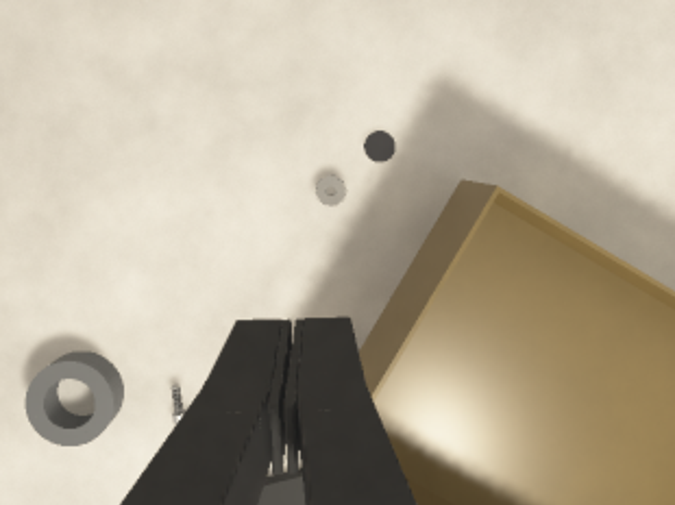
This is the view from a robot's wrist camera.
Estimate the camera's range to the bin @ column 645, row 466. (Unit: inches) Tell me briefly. Estimated at 16.0 inches.
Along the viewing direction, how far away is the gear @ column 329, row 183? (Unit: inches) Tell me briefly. About 14.5 inches from the camera.
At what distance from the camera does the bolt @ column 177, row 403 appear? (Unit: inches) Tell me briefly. About 15.4 inches from the camera.
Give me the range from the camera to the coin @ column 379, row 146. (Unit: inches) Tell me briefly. Somewhere near 14.5 inches.
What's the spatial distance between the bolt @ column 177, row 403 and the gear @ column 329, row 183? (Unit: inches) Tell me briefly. Best guess: 6.8 inches.
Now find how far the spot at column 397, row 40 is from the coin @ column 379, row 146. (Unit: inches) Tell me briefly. ~2.7 inches
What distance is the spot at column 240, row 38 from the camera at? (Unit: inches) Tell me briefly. 14.1 inches or so.
